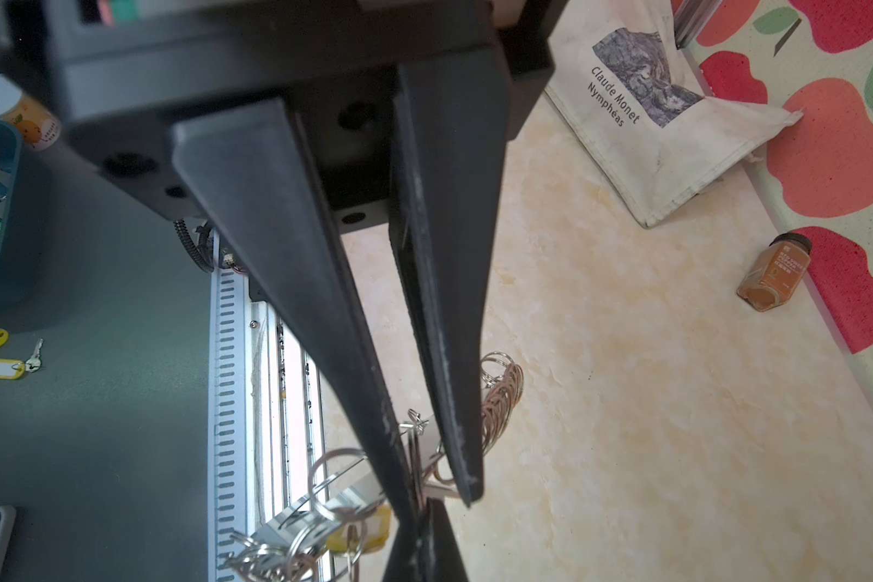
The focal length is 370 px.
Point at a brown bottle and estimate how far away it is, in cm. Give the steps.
Pixel: (774, 271)
Edge pixels: (754, 308), (802, 235)
Size in the image = √((802 - 754)² + (308 - 235)²) = 87 px
True size ≈ 11.6 cm
Depth = focal length × true size / size in the image = 370 × 11.6 / 87 = 49.3 cm
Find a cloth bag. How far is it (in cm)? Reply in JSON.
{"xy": [646, 129], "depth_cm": 52.4}
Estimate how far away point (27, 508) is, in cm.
40.5
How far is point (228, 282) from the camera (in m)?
0.499
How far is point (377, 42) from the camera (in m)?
0.060
